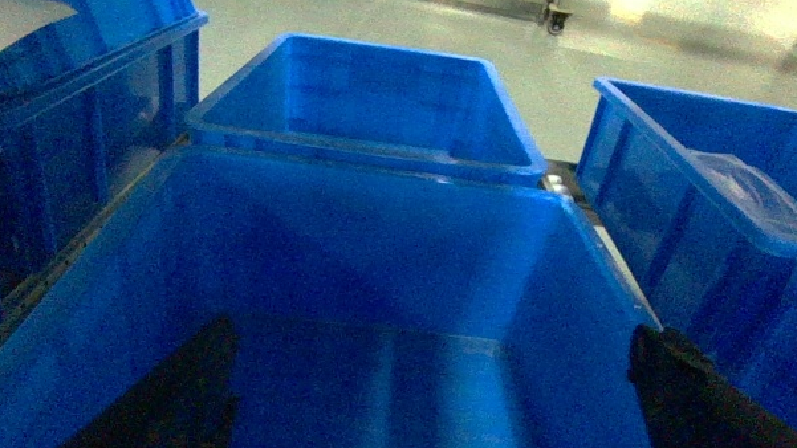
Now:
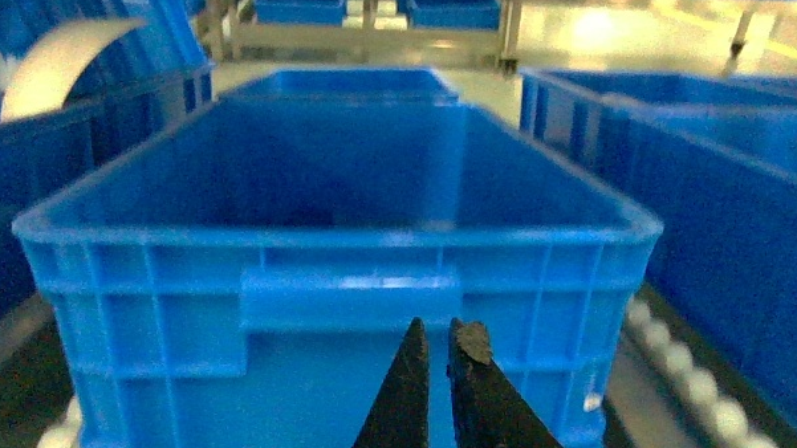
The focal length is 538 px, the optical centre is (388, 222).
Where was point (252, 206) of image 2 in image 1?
[225, 290]
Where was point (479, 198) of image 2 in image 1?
[559, 364]
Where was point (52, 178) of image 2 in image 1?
out of view
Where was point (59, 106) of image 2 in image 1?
out of view
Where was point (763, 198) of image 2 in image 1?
out of view
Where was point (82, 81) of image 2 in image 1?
out of view
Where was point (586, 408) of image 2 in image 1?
out of view
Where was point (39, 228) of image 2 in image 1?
out of view
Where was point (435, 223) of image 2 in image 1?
[478, 341]
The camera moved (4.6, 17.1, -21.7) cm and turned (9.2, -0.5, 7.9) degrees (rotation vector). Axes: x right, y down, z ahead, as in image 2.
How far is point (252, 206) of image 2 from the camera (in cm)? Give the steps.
In image 1: (225, 290)
Lens distortion: small
Corrected for the turn = (225, 290) rotated by (-9.2, 0.5, -7.9) degrees = (241, 402)
Parallax in y = 402 - 206 = 196 px
Pixels from centre = 402 - 222 = 180 px
Depth = (focal length × move down - pixels from centre × move ahead) / parallax = (538 × 17.1 - 180 × (-21.7)) / 196 = (9199.8 - (-3906)) / 196 = 13105.8 / 196 = 66.9 cm
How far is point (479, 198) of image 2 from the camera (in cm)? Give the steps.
In image 1: (559, 364)
Lens distortion: small
Corrected for the turn = (559, 364) rotated by (-9.2, 0.5, -7.9) degrees = (599, 434)
Parallax in y = 434 - 198 = 236 px
Pixels from centre = 434 - 222 = 212 px
Depth = (focal length × move down - pixels from centre × move ahead) / parallax = (538 × 17.1 - 212 × (-21.7)) / 236 = (9199.8 - (-4600.4)) / 236 = 13800.2 / 236 = 58.5 cm
